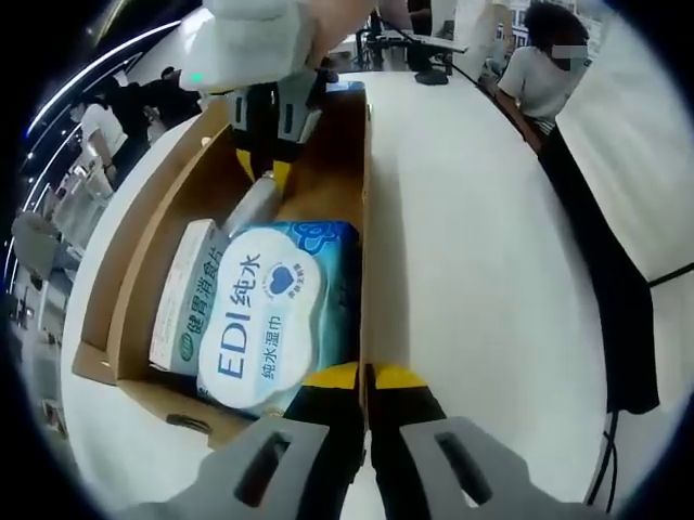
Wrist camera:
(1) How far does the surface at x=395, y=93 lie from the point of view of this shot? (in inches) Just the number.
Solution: 15.1
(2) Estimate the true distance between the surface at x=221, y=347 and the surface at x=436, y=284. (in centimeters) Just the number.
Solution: 16.2
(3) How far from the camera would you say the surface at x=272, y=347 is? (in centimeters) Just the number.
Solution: 10.4
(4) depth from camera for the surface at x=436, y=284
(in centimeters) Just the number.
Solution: 18.1
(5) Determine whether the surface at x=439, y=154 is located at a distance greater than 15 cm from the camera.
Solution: Yep.
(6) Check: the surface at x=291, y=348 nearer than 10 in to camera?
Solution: Yep.
